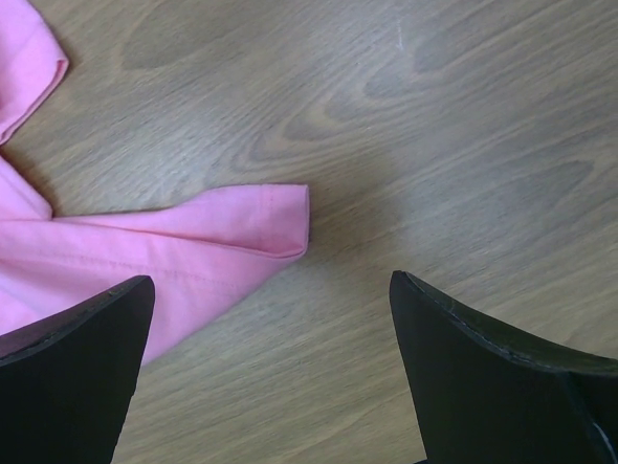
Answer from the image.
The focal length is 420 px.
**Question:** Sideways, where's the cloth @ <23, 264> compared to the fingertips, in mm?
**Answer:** left 124 millimetres

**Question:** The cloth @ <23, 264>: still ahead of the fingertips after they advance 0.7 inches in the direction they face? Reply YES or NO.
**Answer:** YES

